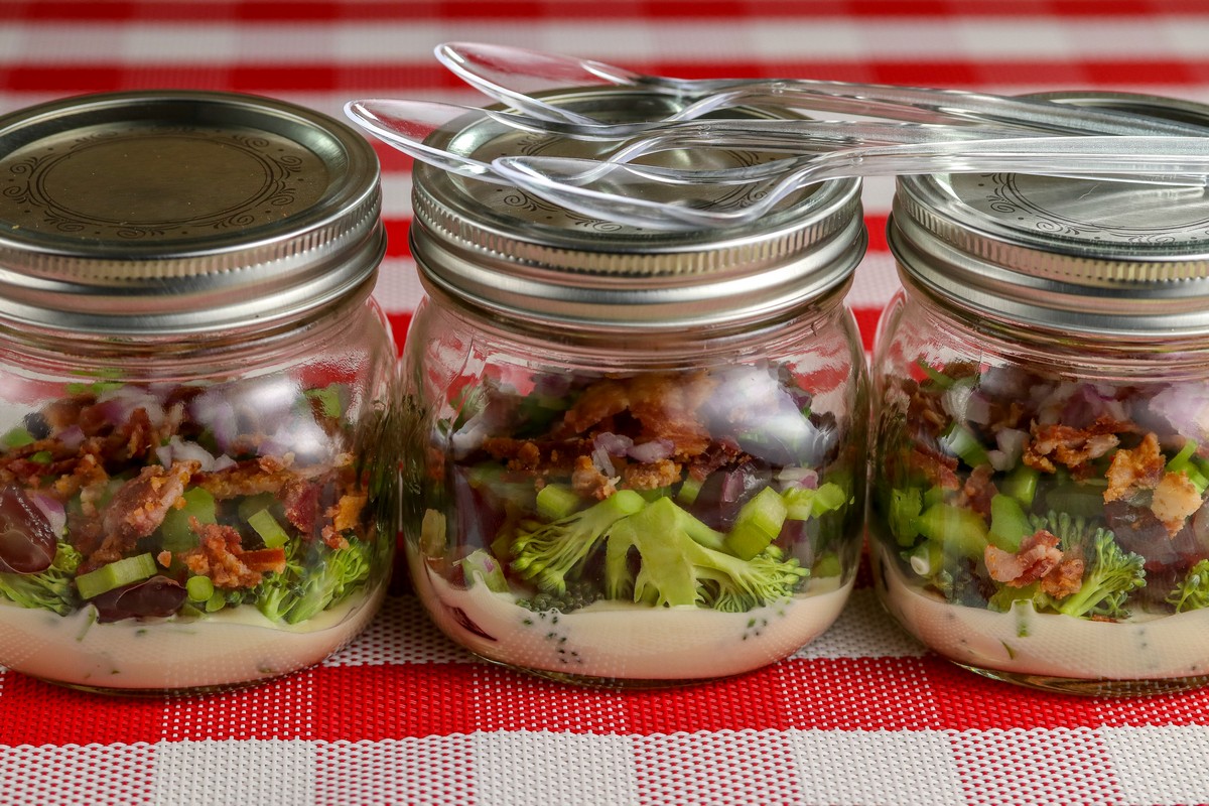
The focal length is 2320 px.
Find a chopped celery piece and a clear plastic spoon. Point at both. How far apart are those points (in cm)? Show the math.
Chopped celery piece: at (116, 575), depth ~ 36.2 cm
Clear plastic spoon: at (625, 146), depth ~ 37.7 cm
Offset in the image plane ~ 10.5 cm
Depth offset = 37.7 - 36.2 = 1.5 cm
Distance = sqrt(offset in the image plane**2 + depth offset**2) = sqrt(10.5**2 + 1.5**2) = 10.6 cm
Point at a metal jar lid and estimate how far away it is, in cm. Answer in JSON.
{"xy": [618, 256], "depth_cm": 35.1}
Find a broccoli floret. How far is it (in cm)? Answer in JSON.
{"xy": [689, 565], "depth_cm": 36.8}
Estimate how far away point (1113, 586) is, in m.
0.372
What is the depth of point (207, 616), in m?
0.369
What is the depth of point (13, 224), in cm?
35.9
